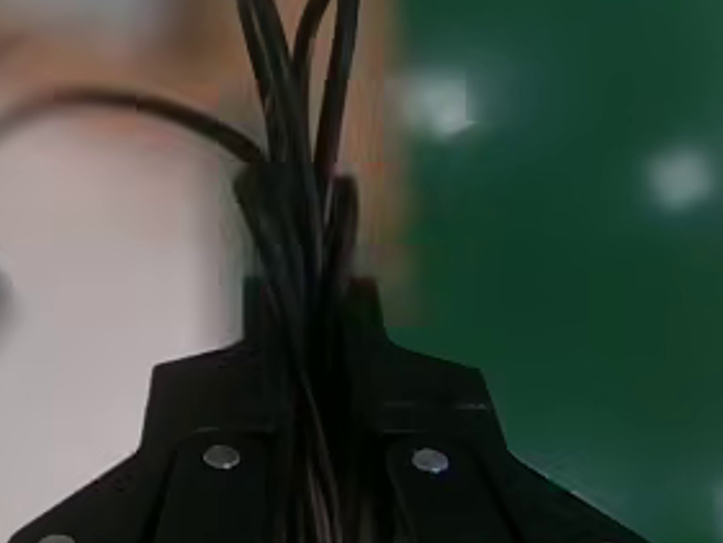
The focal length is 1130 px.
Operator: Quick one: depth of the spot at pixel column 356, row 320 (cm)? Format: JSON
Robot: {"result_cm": 14.5}
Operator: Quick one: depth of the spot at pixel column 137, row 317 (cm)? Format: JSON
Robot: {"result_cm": 41.4}
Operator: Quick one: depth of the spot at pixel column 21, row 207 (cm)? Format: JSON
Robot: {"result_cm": 40.0}
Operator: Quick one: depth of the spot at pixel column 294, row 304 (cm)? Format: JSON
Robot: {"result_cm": 14.4}
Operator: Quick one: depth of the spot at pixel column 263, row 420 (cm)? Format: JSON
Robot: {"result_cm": 12.0}
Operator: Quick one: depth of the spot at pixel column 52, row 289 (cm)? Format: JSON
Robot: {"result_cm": 39.8}
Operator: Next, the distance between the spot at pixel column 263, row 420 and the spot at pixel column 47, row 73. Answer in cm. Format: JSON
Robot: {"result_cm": 31.2}
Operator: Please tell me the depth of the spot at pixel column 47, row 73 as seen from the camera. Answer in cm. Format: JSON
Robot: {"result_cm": 40.1}
